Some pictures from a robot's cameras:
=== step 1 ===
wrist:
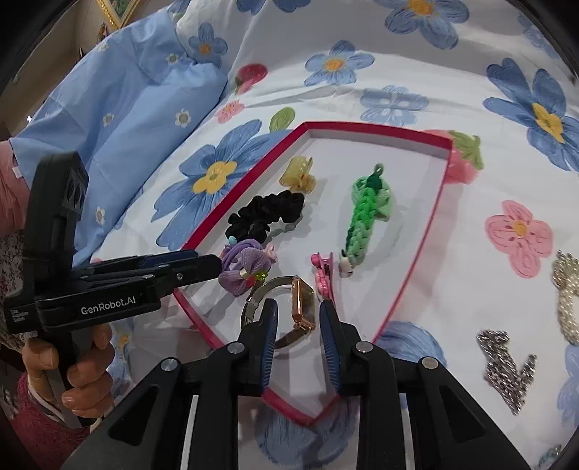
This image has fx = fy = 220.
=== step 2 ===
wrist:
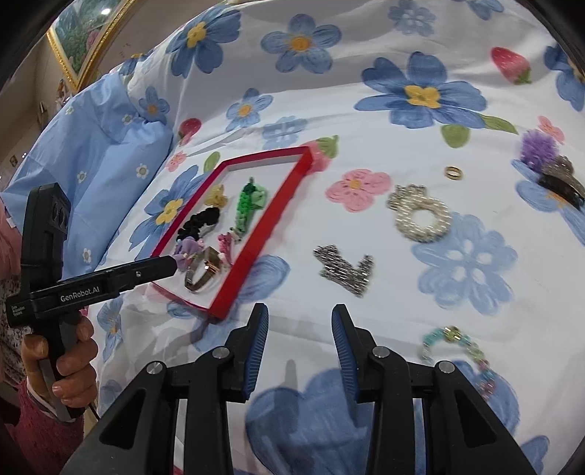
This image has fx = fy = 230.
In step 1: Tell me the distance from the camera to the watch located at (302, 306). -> 14.8 cm.
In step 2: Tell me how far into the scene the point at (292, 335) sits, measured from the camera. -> 17.8 cm.
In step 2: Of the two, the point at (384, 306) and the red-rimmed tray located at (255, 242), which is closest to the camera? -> The point at (384, 306).
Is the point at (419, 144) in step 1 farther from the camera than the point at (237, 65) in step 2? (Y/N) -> N.
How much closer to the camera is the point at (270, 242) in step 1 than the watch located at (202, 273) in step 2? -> 7.0 cm.
